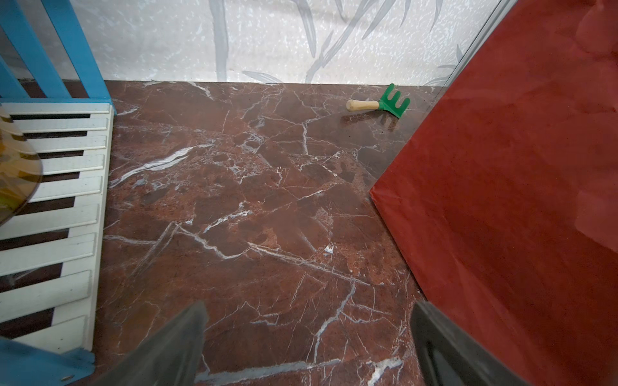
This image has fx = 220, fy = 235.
the spot at (174, 216) or the spot at (145, 303) farther away: the spot at (174, 216)
depth order the spot at (64, 28) vs the spot at (497, 76) - farther: the spot at (64, 28)
line length the spot at (64, 28) to the spot at (315, 354): 39.0 centimetres
the spot at (286, 287) z distance from camera: 21.5 centimetres
the spot at (353, 142) camera range: 40.1 centimetres
